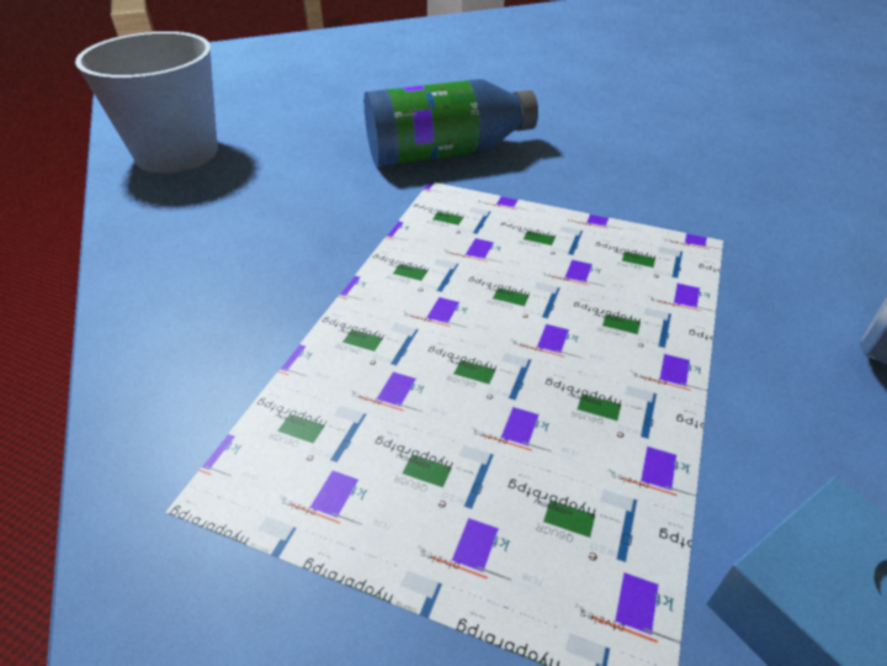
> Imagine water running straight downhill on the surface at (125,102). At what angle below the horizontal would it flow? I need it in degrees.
80 degrees
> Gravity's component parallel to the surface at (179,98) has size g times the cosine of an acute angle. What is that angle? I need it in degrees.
10 degrees
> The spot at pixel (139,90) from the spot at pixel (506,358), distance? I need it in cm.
31 centimetres
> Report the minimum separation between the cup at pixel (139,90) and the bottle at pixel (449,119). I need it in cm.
11 centimetres
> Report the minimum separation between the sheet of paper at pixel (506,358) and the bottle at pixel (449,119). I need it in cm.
2 centimetres
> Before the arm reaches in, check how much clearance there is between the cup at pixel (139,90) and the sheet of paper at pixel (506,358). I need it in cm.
17 centimetres
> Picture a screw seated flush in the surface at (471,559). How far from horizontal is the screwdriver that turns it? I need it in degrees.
90 degrees
